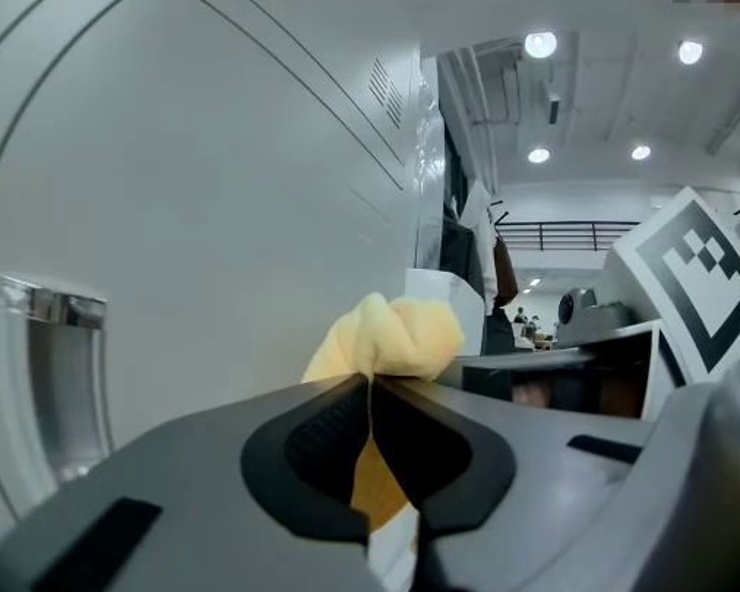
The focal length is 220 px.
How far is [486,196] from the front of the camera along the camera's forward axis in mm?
1013

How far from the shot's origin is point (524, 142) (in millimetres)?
3532

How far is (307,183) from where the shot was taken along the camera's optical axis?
4.73 inches

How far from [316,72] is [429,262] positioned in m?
0.512

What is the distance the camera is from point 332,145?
132 millimetres

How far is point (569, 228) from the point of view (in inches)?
166.88

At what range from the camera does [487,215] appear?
3.287ft

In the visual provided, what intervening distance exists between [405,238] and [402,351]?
170 millimetres

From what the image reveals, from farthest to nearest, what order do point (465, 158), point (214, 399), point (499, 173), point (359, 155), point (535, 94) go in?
point (499, 173), point (465, 158), point (535, 94), point (359, 155), point (214, 399)

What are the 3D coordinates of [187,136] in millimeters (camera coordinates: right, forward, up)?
(-77, 61, 64)

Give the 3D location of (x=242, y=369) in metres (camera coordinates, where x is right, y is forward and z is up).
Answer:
(-0.064, 0.101, -0.038)

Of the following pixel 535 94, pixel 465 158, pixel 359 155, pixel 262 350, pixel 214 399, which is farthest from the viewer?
pixel 465 158

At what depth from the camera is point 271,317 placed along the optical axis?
113 millimetres

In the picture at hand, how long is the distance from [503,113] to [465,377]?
209.25 inches

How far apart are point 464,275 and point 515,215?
5.543 metres

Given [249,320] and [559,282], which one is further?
[559,282]

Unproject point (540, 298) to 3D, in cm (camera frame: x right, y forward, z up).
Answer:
(444.2, 498.4, -18.9)

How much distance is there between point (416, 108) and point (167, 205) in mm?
339

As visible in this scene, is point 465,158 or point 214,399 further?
point 465,158

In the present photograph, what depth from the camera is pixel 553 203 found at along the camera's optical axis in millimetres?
4331

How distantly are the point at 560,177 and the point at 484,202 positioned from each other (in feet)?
18.650

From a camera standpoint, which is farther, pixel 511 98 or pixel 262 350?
pixel 511 98

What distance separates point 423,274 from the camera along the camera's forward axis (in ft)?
0.779
